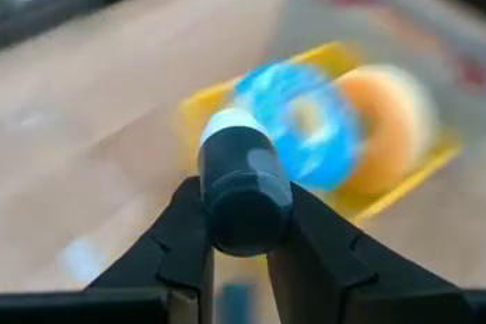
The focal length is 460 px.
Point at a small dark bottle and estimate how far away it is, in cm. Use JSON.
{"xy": [241, 192], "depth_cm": 8.2}
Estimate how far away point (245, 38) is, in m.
0.415
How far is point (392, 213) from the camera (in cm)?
31.6
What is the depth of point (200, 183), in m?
0.099
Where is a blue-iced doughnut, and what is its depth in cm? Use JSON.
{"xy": [304, 125], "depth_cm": 25.8}
